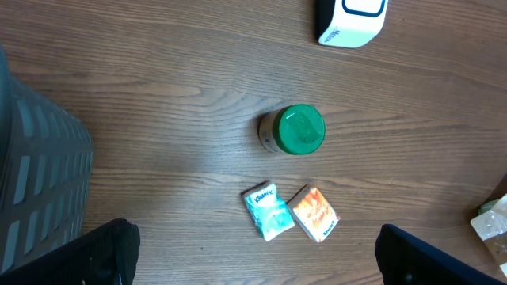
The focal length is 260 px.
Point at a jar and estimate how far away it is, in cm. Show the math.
Position in the image: (293, 126)
Endpoints: (292, 105), (292, 154)
Span in the image = 154 - 105 = 49 px
Real span ≈ 6.1 cm
Distance from the camera = focal length × real span / span in the image = 260 × 6.1 / 49 = 32.4 cm
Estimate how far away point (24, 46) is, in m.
0.317
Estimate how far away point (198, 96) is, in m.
0.375
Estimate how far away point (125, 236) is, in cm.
9.0
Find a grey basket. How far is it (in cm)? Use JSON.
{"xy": [46, 147], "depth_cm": 17.1}
